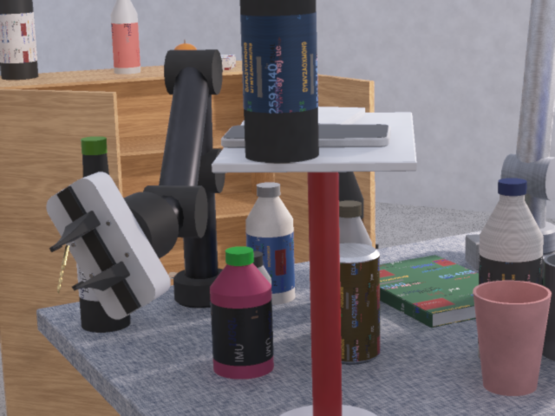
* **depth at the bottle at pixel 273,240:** 1.46 meters
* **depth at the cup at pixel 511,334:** 1.16 meters
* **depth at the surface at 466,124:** 4.93 meters
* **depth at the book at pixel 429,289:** 1.47 meters
